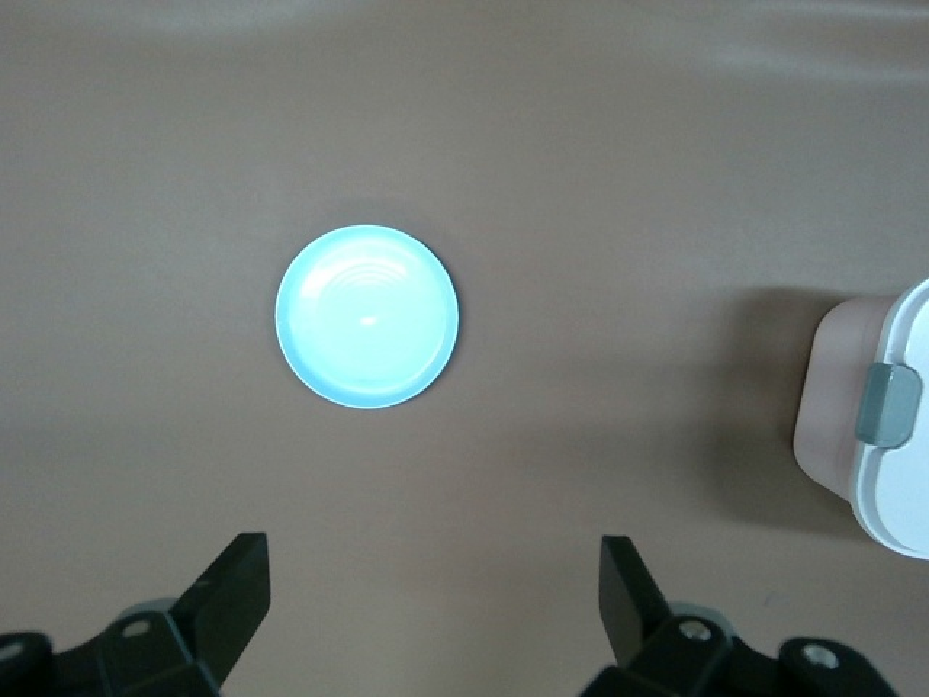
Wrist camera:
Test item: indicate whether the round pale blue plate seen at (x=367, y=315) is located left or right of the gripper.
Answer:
Left
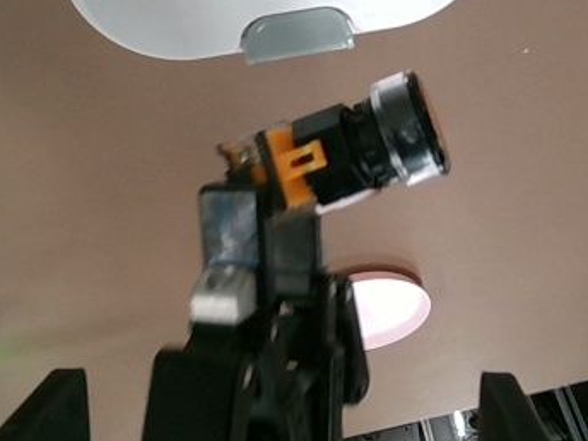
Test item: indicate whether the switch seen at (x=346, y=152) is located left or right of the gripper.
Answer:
Right
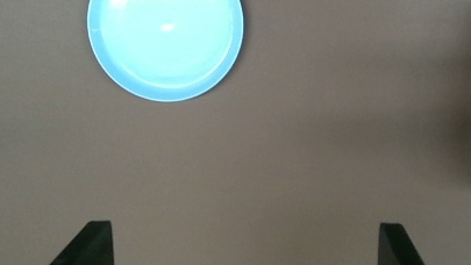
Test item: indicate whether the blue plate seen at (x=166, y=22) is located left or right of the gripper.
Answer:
Left
